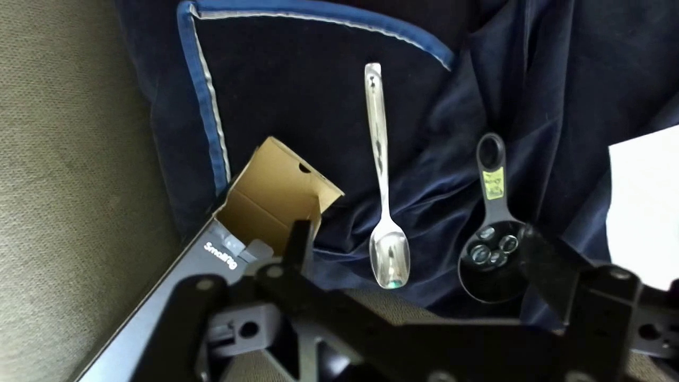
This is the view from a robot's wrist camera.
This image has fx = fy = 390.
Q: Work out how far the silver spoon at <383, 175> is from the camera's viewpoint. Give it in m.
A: 0.354 meters
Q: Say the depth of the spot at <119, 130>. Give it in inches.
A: 17.3 inches
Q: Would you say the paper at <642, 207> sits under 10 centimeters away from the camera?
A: No
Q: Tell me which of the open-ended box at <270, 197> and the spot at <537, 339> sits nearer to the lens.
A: The spot at <537, 339>
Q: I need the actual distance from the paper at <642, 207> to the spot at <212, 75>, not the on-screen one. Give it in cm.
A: 38.4 centimeters
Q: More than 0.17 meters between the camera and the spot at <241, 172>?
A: Yes
